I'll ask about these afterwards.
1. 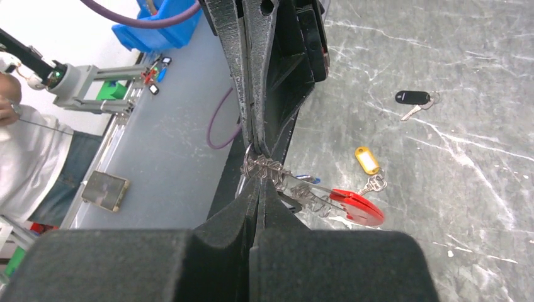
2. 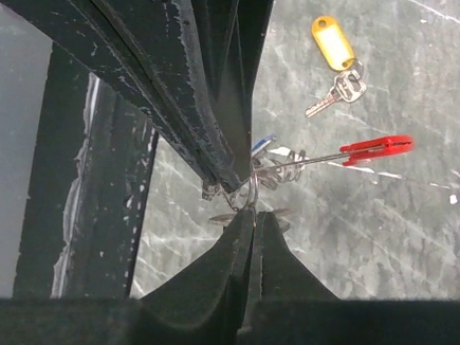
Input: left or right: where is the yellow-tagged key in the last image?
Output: Right.
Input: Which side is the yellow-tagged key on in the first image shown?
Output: Right.
